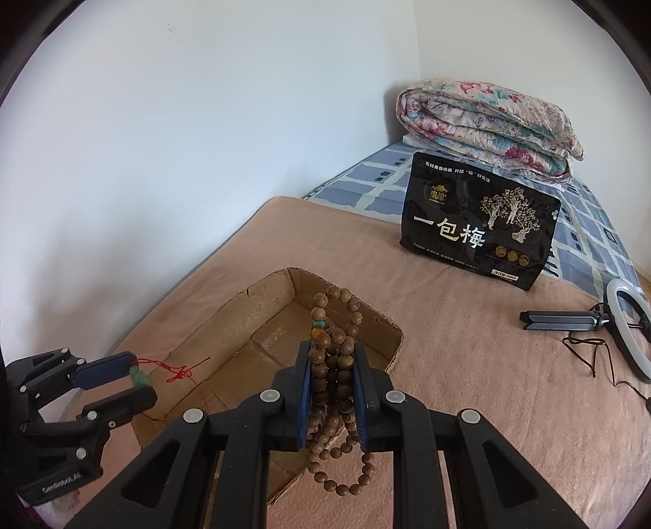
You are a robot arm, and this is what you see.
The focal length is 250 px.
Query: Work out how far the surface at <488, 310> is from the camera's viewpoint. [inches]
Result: 11.5 in
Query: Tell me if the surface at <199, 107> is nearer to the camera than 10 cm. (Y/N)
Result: N
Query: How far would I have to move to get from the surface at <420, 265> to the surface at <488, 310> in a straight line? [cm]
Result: 12.6 cm
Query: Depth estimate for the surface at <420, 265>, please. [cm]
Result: 36.5 cm
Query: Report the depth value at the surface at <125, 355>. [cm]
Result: 13.1 cm
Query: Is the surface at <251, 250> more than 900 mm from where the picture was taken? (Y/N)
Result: N
